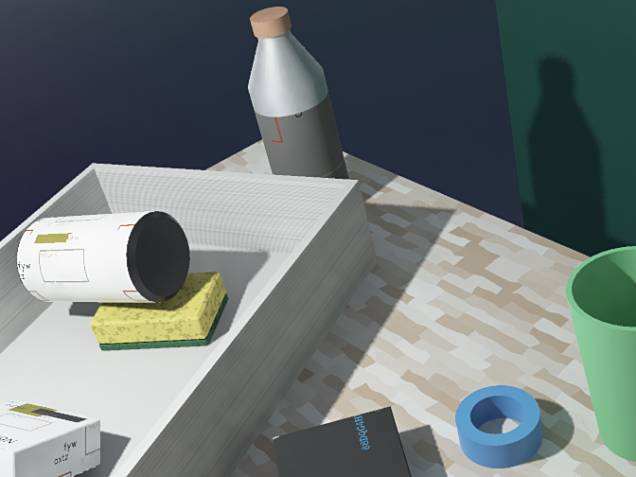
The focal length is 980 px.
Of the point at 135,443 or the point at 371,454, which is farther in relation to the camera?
the point at 135,443

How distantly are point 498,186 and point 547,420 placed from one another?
1679 mm

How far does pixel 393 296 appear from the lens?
72.4cm

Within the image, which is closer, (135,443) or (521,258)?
(135,443)

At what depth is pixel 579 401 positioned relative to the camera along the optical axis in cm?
59.4

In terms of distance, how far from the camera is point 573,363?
0.622 m

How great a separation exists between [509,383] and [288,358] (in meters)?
0.148

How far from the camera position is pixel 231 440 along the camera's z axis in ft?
1.987

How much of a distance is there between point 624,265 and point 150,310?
0.349m

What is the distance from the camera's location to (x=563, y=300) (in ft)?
2.219

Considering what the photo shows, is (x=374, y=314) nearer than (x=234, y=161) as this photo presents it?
Yes

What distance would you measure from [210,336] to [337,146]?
0.195m

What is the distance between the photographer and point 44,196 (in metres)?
2.702

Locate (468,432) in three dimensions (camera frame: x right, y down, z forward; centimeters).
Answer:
(8.8, 11.3, 56.8)

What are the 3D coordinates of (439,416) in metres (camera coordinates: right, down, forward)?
(0.076, 0.112, 0.610)

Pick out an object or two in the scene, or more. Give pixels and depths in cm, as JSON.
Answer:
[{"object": "bottle", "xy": [292, 102], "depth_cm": 76.3}, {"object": "box", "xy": [11, 443], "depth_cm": 58.6}]

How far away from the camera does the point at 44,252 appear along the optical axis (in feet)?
2.385

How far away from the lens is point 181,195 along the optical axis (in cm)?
81.4
